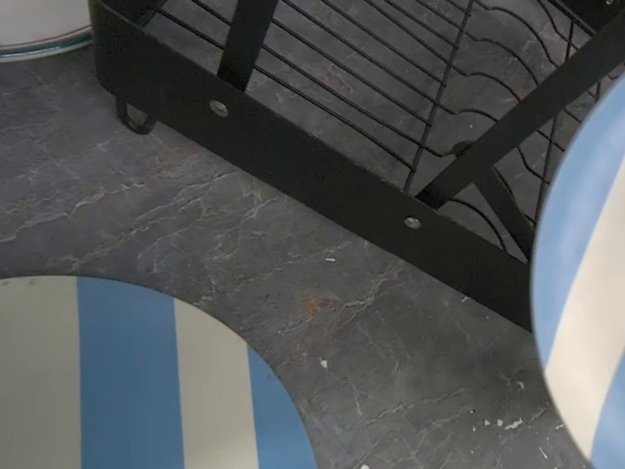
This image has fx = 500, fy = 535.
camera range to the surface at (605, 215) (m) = 0.167
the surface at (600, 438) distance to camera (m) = 0.172
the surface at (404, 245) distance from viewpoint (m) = 0.254
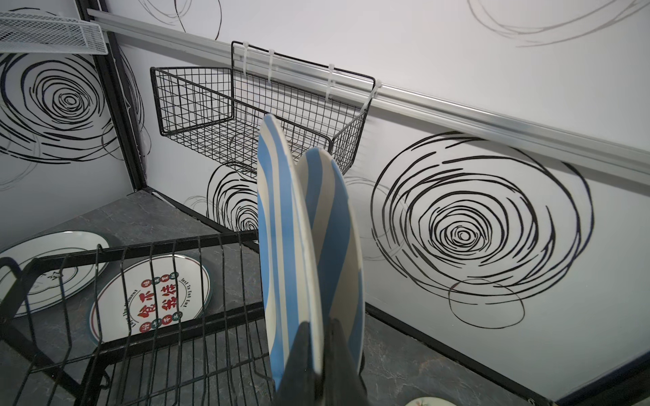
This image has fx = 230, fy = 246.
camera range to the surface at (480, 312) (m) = 0.445
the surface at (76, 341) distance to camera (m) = 0.379
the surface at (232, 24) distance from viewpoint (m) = 0.421
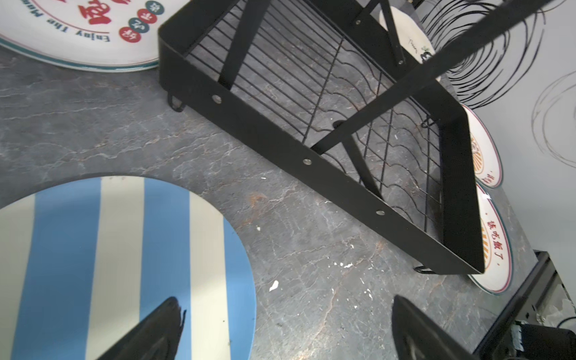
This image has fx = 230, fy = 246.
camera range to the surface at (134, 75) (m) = 0.223
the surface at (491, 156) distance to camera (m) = 0.535
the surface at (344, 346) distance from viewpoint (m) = 0.240
